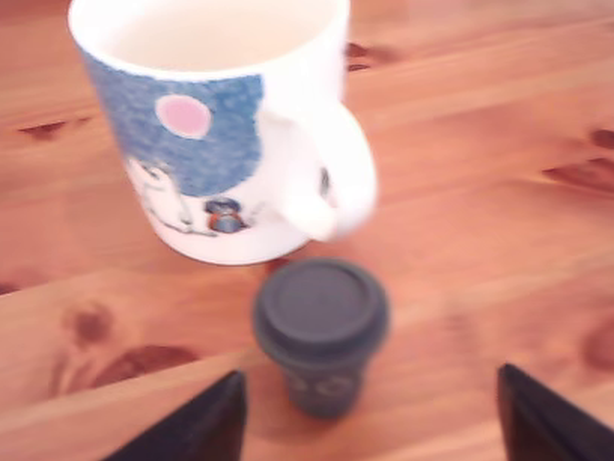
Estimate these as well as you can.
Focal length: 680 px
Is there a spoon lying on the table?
No, there's no spoon in view.

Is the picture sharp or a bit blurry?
The picture is a bit blurry, with soft edges throughout.

The cup near (217, 95): less than 9 cm from camera? Return a boolean.
False

Depth reading at the capsule near (321, 332)?
Somewhere near 16.8 cm.

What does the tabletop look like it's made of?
It looks like wood, with visible grain and dark knots.

